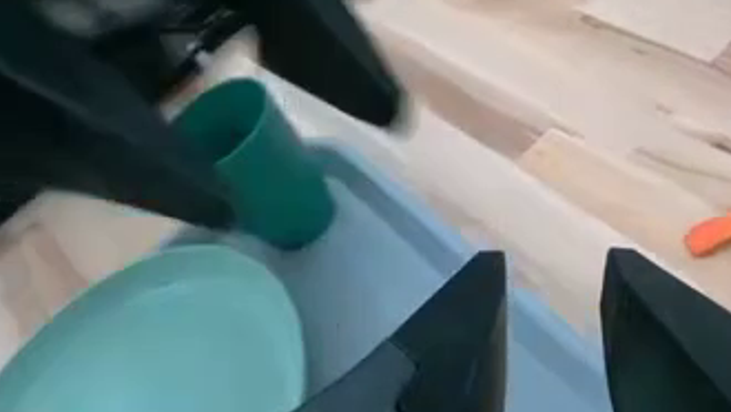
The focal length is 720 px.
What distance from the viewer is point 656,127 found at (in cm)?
42.9

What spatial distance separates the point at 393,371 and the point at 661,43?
467mm

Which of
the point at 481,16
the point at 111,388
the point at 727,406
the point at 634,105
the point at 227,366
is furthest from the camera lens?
the point at 481,16

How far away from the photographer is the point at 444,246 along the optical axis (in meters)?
0.435

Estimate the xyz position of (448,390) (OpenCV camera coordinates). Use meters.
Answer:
(0.008, 0.017, 0.066)

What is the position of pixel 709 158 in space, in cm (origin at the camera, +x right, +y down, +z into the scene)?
(20.4, -2.8, 39.7)

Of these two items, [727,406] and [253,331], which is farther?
[253,331]

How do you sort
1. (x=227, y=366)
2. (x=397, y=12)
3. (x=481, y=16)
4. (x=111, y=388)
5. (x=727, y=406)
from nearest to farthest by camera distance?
(x=727, y=406), (x=227, y=366), (x=111, y=388), (x=481, y=16), (x=397, y=12)

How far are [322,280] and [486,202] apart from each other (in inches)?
4.78

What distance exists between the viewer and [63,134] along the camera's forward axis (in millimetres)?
164

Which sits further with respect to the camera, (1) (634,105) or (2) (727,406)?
(1) (634,105)

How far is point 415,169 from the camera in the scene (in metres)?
0.514

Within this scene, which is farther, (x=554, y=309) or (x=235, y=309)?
(x=235, y=309)

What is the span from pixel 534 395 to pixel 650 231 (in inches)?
4.44

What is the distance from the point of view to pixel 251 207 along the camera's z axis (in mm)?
473

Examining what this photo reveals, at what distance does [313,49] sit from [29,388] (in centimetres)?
43.2

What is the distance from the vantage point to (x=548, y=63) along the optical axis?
0.513m

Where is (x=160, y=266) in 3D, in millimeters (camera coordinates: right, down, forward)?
(-138, 41, 531)

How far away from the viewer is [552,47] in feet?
1.706

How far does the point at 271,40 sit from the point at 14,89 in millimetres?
77

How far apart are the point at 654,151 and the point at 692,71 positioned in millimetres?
70

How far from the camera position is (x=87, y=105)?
16.0 centimetres

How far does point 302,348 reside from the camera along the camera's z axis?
424 millimetres
